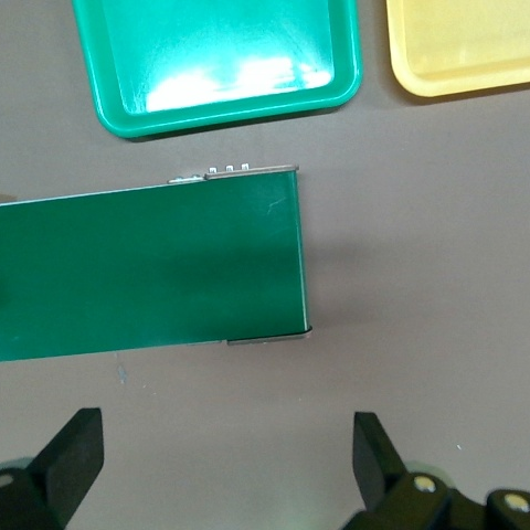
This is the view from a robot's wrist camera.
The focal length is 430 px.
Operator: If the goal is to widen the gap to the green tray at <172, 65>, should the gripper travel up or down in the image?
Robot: Down.
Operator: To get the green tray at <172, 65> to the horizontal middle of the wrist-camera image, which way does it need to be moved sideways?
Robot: Right.
